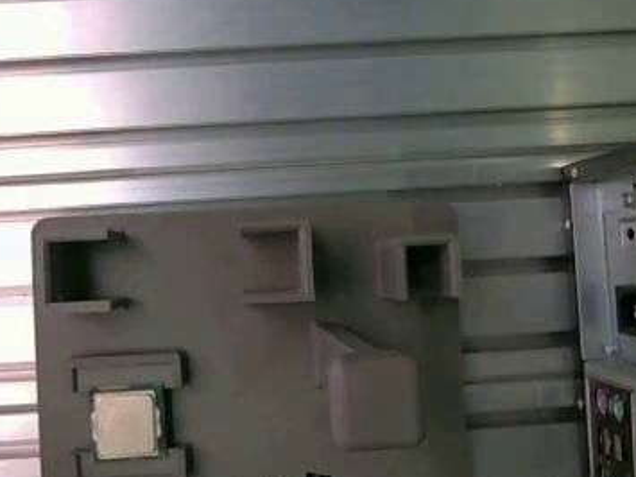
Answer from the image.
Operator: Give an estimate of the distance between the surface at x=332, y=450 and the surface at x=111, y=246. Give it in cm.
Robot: Roughly 15.5 centimetres.
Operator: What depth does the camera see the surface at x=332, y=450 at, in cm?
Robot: Roughly 36.6 centimetres.
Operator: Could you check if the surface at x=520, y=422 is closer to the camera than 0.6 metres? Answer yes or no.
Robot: Yes.
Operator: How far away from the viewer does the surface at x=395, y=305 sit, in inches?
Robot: Roughly 14.7 inches.
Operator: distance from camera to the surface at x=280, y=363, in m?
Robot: Roughly 0.364 metres.
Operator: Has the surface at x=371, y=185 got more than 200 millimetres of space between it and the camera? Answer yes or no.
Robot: Yes.
